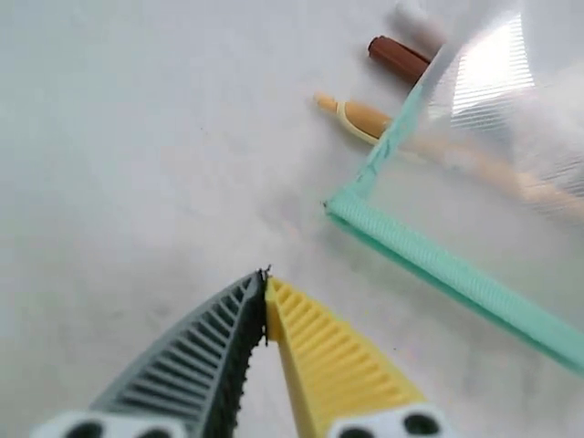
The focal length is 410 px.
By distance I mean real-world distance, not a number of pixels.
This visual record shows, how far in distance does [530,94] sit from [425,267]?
0.11 metres

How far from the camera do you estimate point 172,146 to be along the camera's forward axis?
202 mm

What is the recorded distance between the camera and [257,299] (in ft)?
0.40

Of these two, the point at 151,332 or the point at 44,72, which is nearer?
the point at 151,332

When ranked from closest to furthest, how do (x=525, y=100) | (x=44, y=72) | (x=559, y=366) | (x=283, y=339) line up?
(x=283, y=339)
(x=559, y=366)
(x=525, y=100)
(x=44, y=72)

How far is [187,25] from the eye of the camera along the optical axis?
0.22 meters

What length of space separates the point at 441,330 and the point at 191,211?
4.83 inches

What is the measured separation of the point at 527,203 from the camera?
18.0 cm

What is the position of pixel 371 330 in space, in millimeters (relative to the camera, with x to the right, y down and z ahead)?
(34, 48, 175)

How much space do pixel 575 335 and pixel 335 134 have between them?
0.12 meters

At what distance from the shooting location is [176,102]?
0.21 m

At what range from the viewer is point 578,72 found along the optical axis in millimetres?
191

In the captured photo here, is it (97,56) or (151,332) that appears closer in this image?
(151,332)

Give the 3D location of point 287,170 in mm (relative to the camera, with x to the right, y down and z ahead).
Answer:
(-2, -23, 194)

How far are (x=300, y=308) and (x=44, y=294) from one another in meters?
0.14

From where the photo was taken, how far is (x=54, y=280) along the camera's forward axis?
0.19 m

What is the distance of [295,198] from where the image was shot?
19.1 centimetres
